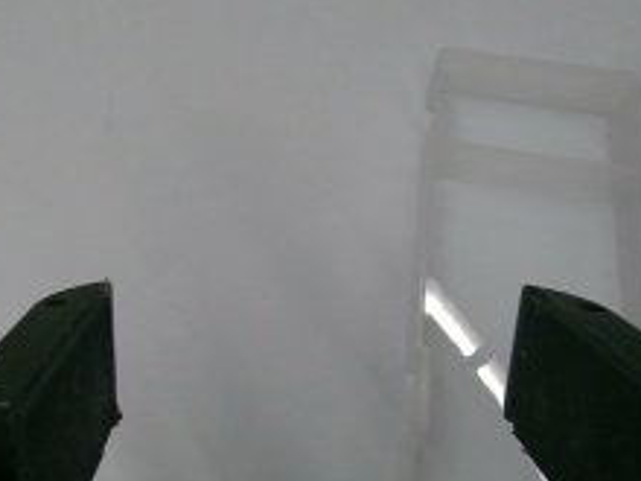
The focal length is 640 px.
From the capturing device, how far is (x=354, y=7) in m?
0.27

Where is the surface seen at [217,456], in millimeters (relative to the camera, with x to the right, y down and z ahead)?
(-30, 62, 177)

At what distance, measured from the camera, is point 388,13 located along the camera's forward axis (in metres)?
0.27

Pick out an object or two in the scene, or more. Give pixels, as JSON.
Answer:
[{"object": "clear box", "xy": [569, 220]}]

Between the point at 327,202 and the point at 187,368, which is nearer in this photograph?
the point at 187,368

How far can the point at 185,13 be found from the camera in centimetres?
26.4

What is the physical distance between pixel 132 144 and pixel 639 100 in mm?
194

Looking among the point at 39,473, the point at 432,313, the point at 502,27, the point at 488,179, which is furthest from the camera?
the point at 502,27

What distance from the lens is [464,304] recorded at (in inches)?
8.24

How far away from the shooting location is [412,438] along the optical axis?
0.609 feet

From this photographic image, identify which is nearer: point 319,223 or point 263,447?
point 263,447

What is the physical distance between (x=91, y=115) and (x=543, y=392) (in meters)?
0.19

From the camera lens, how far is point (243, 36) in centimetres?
26.0

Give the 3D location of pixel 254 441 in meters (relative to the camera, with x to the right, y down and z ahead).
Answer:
(-0.019, 0.058, 0.180)

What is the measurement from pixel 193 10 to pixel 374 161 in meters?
0.10

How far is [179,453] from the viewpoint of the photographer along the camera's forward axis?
176mm

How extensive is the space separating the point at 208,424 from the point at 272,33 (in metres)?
0.16

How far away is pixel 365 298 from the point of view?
20.6 cm
